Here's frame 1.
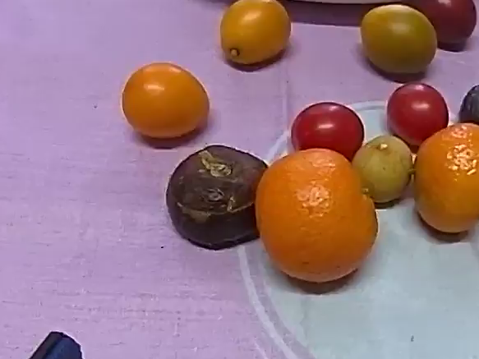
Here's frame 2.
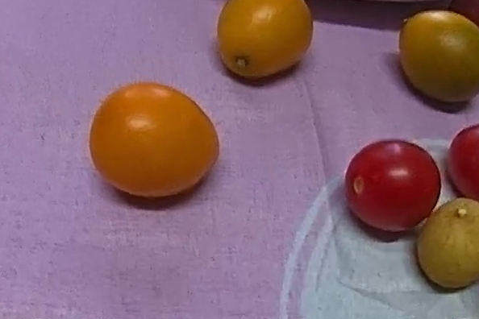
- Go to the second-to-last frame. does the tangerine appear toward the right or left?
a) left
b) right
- b
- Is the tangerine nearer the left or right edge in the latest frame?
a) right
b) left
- b
